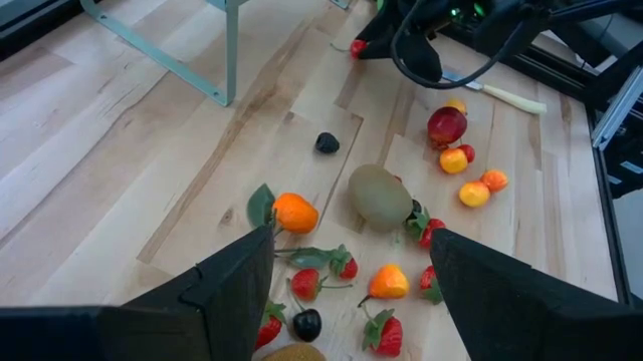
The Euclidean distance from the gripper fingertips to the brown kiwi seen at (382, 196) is 215mm.
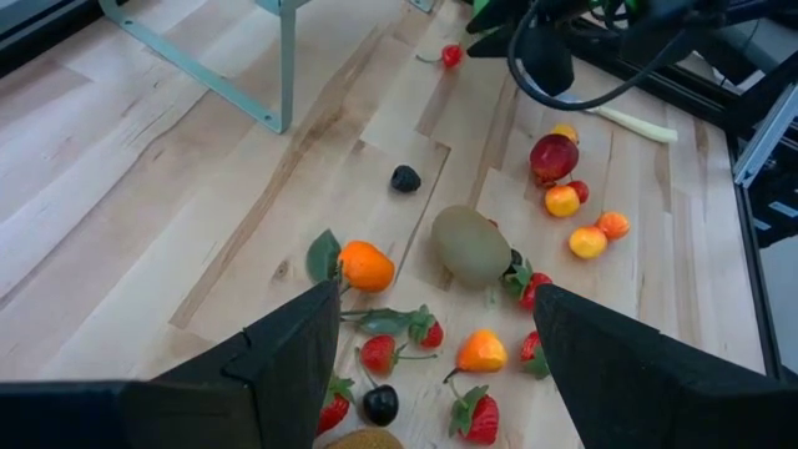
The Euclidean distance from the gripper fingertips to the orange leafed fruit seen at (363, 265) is 181mm.
